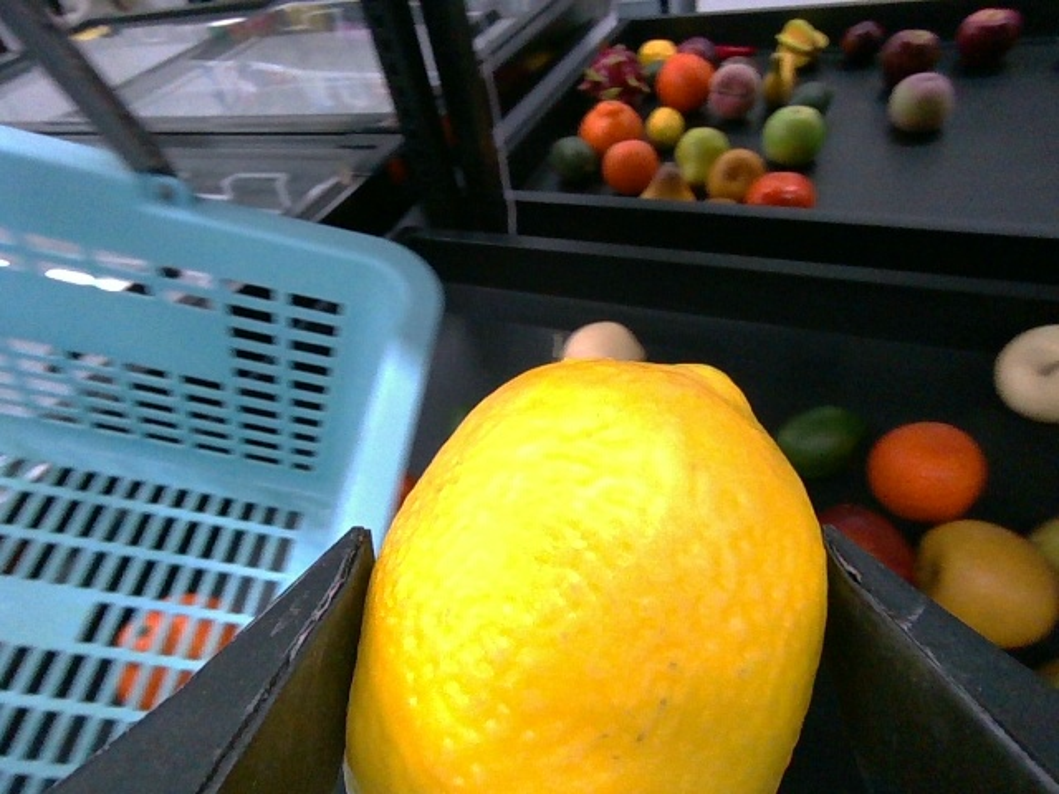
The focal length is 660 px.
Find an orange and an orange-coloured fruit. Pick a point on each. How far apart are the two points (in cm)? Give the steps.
Orange: at (598, 602), depth ~ 6.9 cm
Orange-coloured fruit: at (613, 123), depth ~ 102.1 cm
Offset in the image plane ~ 47.6 cm
Depth offset = 102.1 - 6.9 = 95.2 cm
Total distance = sqrt(offset in the image plane**2 + depth offset**2) = sqrt(47.6**2 + 95.2**2) = 106.4 cm
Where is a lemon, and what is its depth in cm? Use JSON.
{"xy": [664, 128], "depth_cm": 104.7}
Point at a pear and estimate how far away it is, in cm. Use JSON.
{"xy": [667, 186], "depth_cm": 87.2}
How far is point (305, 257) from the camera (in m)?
0.30
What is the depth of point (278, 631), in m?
0.07
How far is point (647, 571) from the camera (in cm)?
7.0
